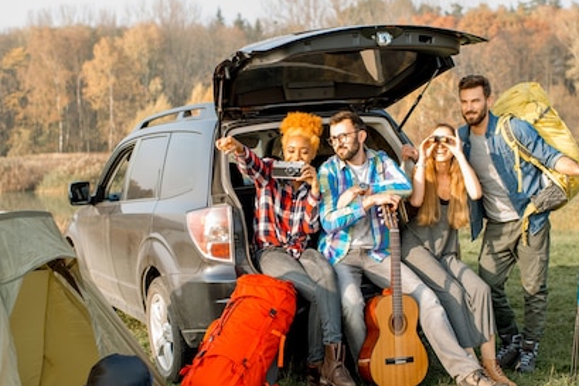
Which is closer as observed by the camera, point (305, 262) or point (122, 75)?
point (305, 262)

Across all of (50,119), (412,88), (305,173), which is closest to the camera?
(305,173)

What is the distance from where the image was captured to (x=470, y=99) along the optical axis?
16.9ft

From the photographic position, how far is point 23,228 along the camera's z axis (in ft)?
12.7

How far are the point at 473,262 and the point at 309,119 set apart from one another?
5.51 meters

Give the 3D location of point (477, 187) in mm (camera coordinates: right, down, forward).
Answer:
(1229, -37, 5036)

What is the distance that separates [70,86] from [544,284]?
58065mm

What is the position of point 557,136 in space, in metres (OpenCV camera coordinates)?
(1.81, -0.38, 5.22)

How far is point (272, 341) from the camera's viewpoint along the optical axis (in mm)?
4323

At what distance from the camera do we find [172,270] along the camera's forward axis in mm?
4910

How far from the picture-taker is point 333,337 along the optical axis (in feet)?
15.0

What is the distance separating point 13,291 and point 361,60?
280cm

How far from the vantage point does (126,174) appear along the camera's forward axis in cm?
610

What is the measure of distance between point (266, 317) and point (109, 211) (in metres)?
2.29

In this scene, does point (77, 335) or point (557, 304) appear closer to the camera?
point (77, 335)

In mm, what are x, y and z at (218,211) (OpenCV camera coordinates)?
(-427, 112, 4691)

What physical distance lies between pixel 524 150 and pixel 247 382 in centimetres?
244

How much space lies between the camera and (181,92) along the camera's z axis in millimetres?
57400

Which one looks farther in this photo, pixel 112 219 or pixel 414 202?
pixel 112 219

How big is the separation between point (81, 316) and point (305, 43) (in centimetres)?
212

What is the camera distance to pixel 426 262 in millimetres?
4950

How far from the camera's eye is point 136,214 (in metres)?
5.58

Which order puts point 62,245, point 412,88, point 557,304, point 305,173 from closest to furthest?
point 62,245
point 305,173
point 412,88
point 557,304
